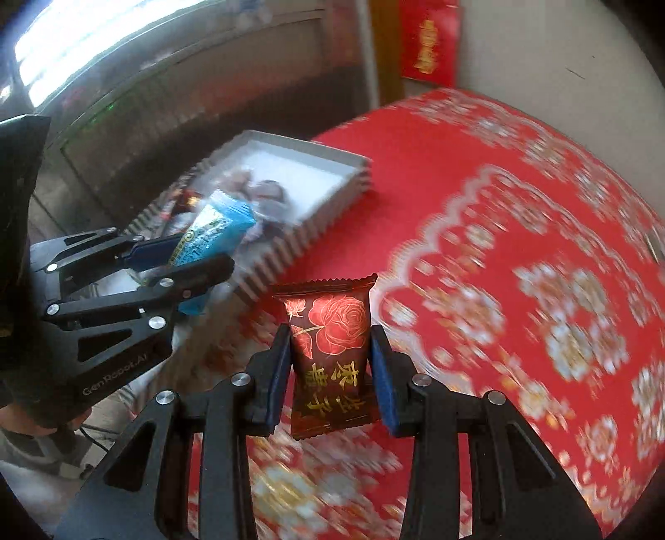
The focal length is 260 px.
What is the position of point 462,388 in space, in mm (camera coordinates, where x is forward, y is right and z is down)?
(149, 93, 82)

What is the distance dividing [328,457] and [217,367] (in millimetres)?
113

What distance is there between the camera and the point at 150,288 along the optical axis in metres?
0.098

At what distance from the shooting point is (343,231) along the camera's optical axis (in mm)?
240

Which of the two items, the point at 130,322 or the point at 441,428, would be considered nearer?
the point at 441,428

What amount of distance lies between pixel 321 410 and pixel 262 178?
11.35 inches

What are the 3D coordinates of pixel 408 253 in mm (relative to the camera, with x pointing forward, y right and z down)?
(216, 69, -16)

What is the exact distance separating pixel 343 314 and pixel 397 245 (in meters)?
0.133

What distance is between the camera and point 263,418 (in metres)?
0.065

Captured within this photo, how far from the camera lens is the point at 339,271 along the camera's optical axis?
0.217m

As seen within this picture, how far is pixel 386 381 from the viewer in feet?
0.261

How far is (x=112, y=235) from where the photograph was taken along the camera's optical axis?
12.4 cm

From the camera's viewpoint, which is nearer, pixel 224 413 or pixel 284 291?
pixel 224 413

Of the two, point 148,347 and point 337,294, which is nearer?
point 148,347

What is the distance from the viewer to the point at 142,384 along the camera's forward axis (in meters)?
0.150

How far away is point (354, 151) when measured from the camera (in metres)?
0.314

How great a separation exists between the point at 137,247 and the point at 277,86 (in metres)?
0.501
